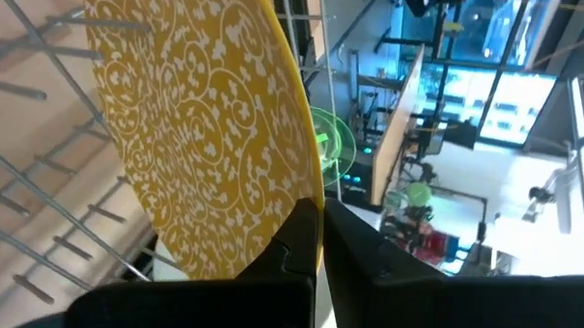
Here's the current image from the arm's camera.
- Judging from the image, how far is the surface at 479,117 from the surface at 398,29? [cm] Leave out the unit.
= 164.9
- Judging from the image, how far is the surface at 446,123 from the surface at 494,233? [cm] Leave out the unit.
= 171.2
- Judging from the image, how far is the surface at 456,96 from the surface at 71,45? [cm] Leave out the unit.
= 476.1
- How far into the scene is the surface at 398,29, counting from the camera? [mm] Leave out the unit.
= 4220
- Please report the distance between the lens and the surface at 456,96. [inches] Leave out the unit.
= 167.6
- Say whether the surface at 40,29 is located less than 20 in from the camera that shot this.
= yep
